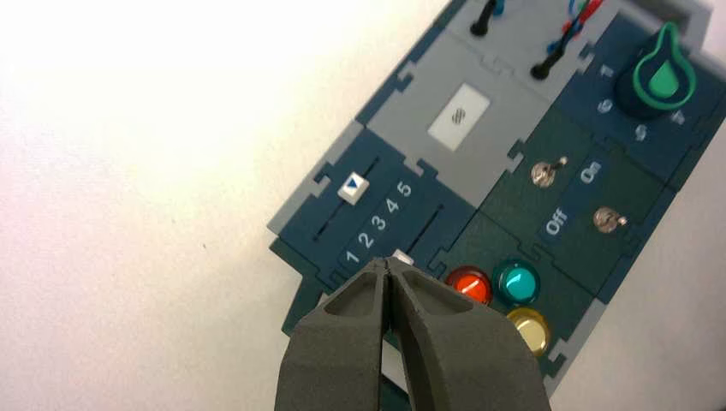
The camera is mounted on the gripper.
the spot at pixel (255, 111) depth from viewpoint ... 14.1 inches.
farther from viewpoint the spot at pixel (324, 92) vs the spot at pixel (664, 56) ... The spot at pixel (324, 92).
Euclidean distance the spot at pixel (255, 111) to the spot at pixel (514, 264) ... 10.5 inches.
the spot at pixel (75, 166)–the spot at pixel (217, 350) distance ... 8.7 inches.
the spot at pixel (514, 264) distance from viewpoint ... 9.9 inches.
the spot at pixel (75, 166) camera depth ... 13.7 inches.
